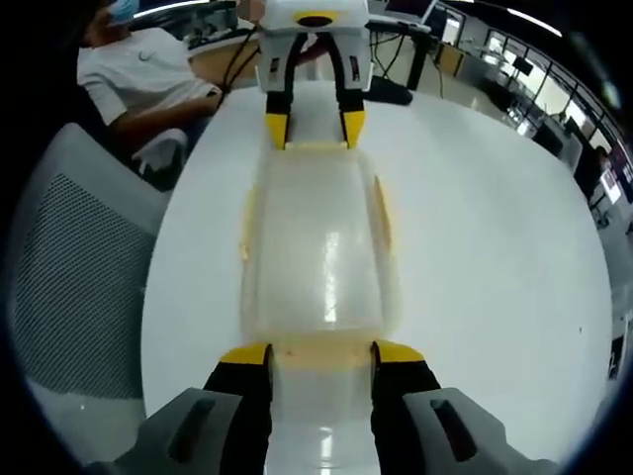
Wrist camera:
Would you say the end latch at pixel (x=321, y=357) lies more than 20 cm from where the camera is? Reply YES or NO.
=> NO.
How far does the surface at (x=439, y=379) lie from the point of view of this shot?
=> Looks like 11.7 cm.
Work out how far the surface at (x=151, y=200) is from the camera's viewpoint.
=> Depth: 17.0 cm.
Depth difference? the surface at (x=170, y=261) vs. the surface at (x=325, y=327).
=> It's 2.1 cm deeper.
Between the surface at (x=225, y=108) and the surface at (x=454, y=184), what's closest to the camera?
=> That would be the surface at (x=454, y=184).
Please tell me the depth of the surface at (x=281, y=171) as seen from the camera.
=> Somewhere near 19.0 cm.
